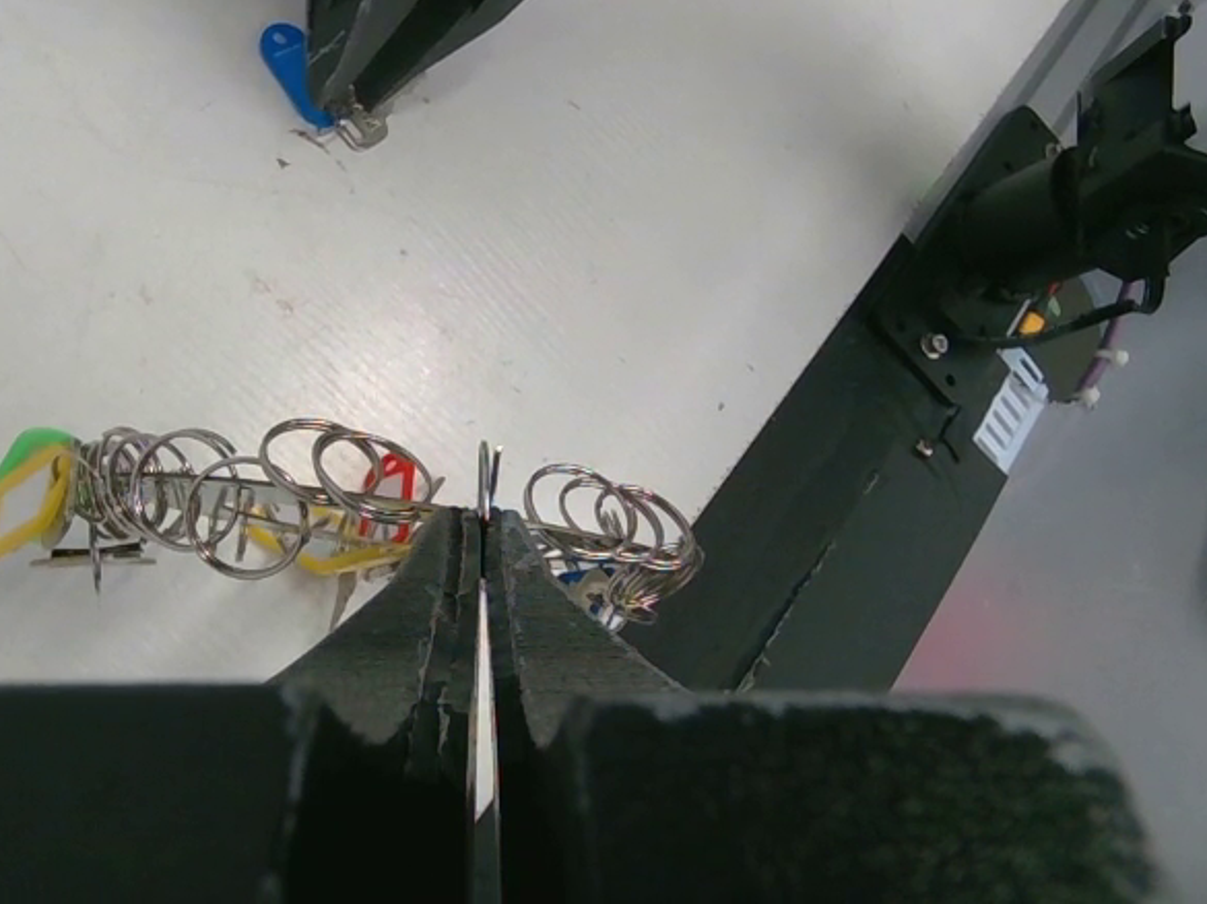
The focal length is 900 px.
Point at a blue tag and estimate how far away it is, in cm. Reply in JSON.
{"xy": [279, 42], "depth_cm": 36.6}
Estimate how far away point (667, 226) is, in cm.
42.5
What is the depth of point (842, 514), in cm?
43.0
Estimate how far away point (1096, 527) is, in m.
0.492
